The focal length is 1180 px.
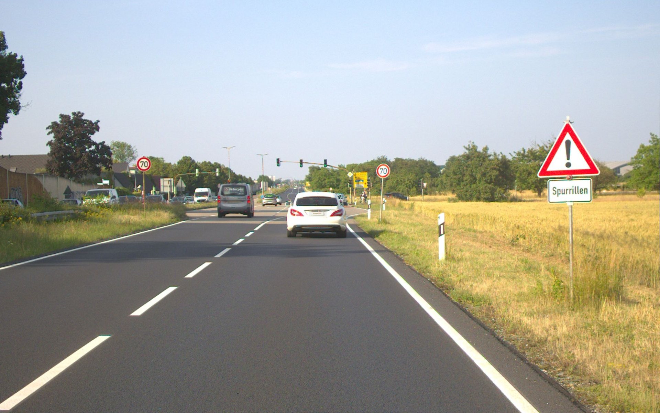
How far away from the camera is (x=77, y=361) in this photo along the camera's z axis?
1032 centimetres

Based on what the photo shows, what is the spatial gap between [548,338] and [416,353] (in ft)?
5.82

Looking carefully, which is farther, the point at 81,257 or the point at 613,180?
the point at 81,257

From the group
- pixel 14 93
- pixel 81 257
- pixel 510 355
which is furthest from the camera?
pixel 14 93

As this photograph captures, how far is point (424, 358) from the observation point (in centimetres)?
1055

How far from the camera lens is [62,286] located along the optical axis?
18340 mm

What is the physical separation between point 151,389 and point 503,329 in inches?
213

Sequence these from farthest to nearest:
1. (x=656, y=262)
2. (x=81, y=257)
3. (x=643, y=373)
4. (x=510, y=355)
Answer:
(x=81, y=257) > (x=656, y=262) > (x=510, y=355) > (x=643, y=373)

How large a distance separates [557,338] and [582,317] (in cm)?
216

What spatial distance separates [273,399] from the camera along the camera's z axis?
854 cm

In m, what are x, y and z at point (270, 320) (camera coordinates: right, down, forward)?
(-0.67, 1.37, 13.73)

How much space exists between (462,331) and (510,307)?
3.29 m

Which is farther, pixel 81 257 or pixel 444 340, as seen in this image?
pixel 81 257

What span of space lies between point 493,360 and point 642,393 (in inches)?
68.7

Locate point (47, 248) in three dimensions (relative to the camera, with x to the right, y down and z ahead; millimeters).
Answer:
(-6624, 1075, 27825)

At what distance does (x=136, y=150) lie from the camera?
4878 cm

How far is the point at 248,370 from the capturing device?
32.9ft

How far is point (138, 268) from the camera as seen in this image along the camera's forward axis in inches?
873

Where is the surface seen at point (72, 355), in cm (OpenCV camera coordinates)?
(-232, 138, 1066)

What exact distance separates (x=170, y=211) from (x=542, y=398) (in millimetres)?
45383

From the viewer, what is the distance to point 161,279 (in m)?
19.5

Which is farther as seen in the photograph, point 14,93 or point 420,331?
point 14,93

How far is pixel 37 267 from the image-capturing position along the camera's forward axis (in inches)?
867
